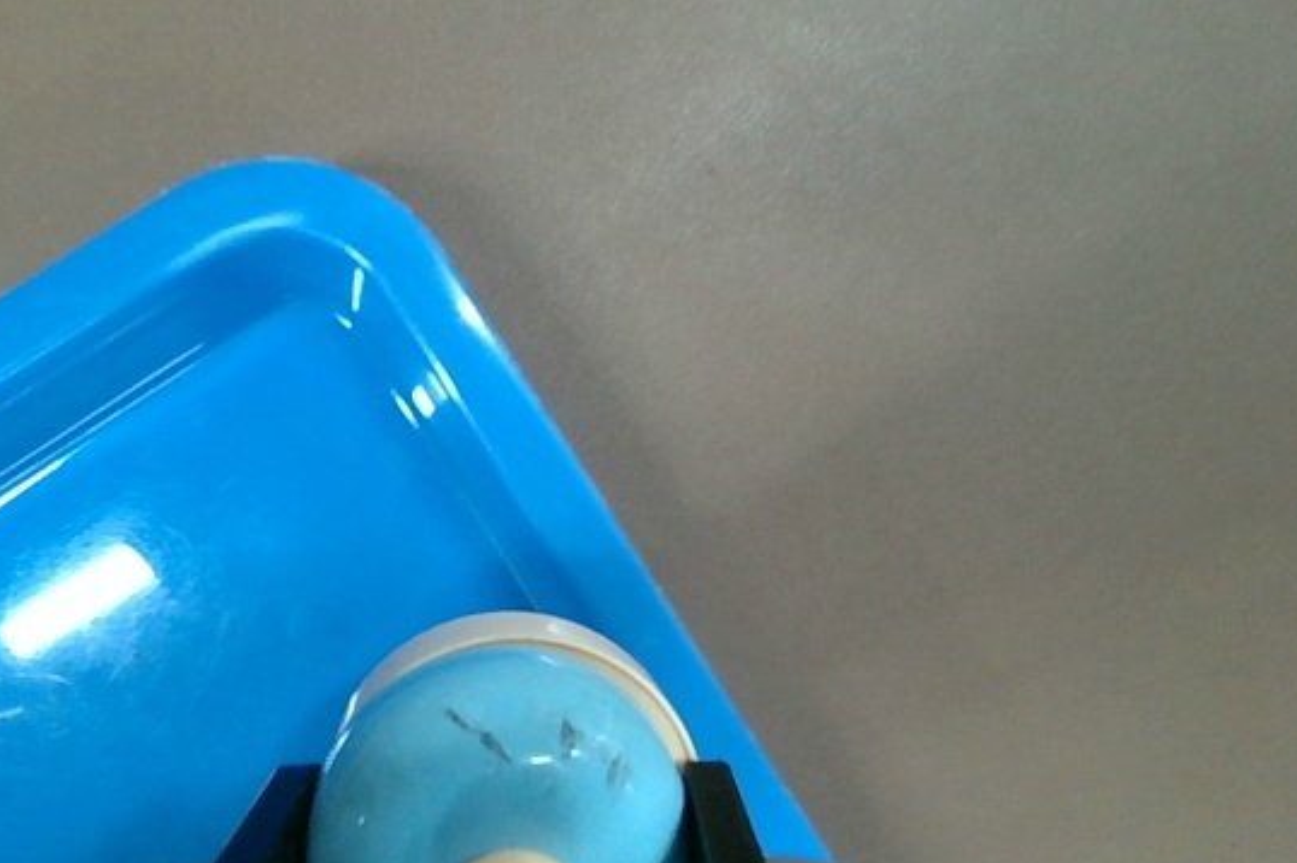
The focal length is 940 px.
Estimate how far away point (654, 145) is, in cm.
21.3
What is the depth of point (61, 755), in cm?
21.1
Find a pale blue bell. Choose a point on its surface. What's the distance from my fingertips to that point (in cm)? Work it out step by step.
Where the fingertips would meet: at (500, 803), depth ≈ 16.4 cm
Pale blue bell: at (495, 811), depth ≈ 12.6 cm
Forward = object depth - fingertip depth = 12.6 - 16.4 = -3.8 cm
Right of the fingertips ≈ 0.2 cm
Down from the fingertips ≈ -1.3 cm
Straight-line distance = √(forward² + right² + down²) = √((-3.8)² + 0.2² + (-1.3)²) = 4.0 cm
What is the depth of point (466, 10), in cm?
20.9
